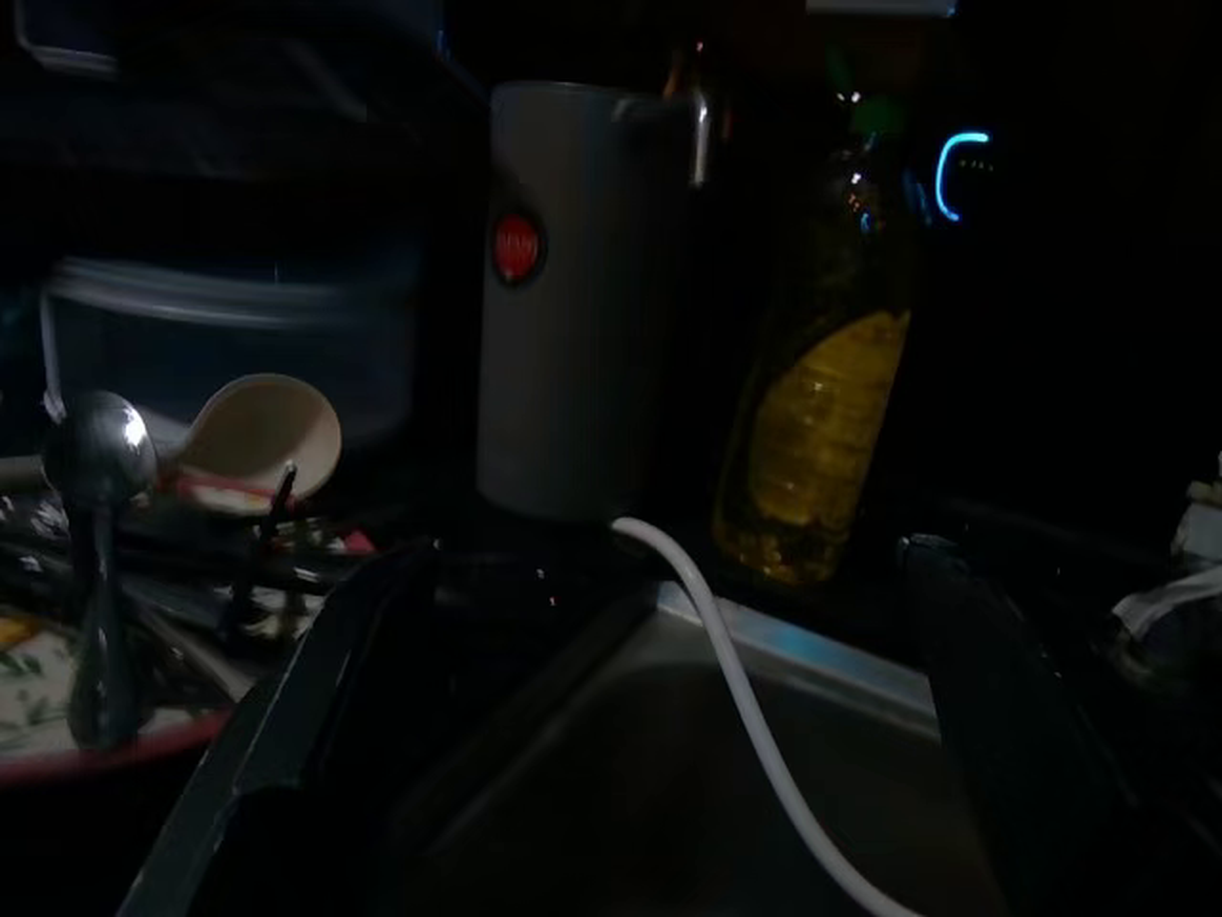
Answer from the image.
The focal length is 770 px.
Q: Does a 300 millimeters opening suffice to grasp the grey canister near (573, 289) across its width?
(A) Yes (B) No
A: (A)
Q: What is the maximum extent of the grey canister near (573, 289)?
(A) 118 millimeters (B) 239 millimeters
A: (B)
Q: How far apart, point to point, are the grey canister near (573, 289) and the yellow oil bottle near (810, 419)?
(A) 675 millimeters (B) 155 millimeters (C) 324 millimeters (D) 74 millimeters
A: (B)
